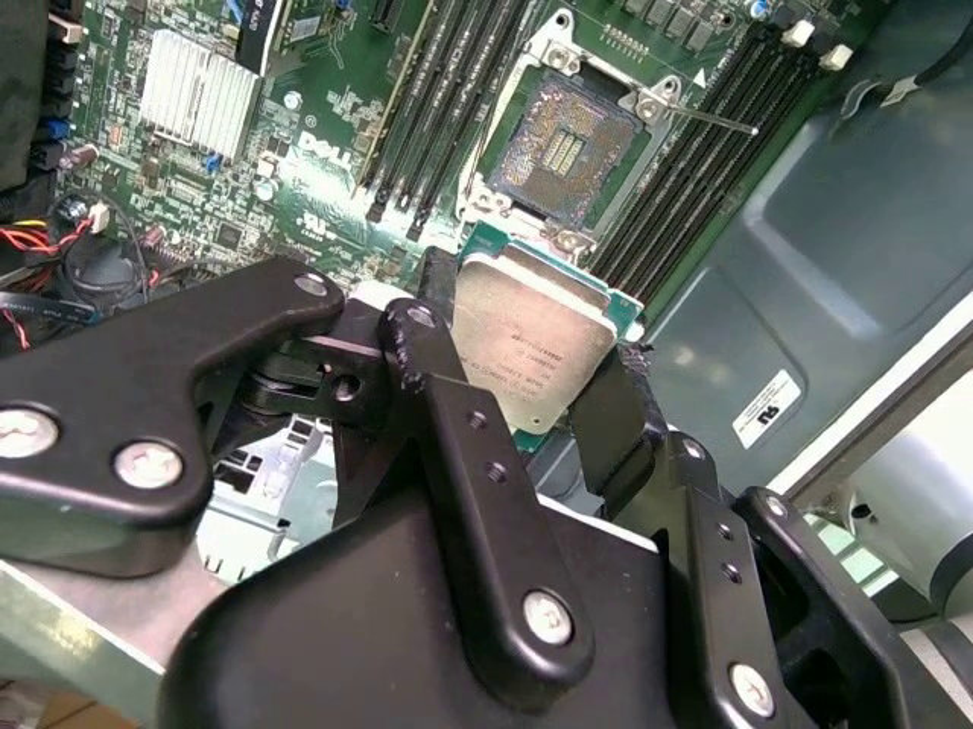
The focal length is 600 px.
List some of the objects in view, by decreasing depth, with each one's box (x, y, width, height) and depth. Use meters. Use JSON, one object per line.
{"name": "black RAM slot", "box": [632, 70, 184, 231], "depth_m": 0.310}
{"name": "black RAM slot", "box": [599, 38, 181, 248], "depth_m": 0.285}
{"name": "green computer motherboard", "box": [67, 0, 824, 308], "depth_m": 0.281}
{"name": "metal CPU socket", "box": [490, 74, 150, 154], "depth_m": 0.278}
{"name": "black RAM slot", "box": [617, 53, 178, 239], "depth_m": 0.264}
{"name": "silver heatsink", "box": [140, 30, 120, 129], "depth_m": 0.264}
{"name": "black RAM slot", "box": [409, 0, 119, 240], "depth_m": 0.257}
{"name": "black RAM slot", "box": [593, 26, 172, 252], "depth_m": 0.255}
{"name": "black RAM slot", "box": [398, 0, 122, 210], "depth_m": 0.253}
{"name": "metal CPU socket", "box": [453, 223, 189, 213], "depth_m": 0.150}

